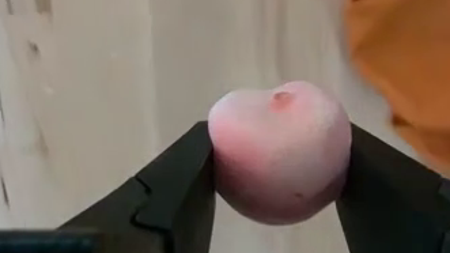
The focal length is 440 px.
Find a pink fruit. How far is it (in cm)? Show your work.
Pixel: (279, 153)
Endpoints: (273, 88), (293, 222)
Apparent size = √((293 - 273)² + (222 - 88)²) = 135 px
Real size ≈ 2.8 cm
Distance from the camera = focal length × real size / apparent size = 440 × 2.8 / 135 = 9.1 cm
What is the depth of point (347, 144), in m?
0.092
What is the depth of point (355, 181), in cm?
8.7
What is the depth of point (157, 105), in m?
0.213
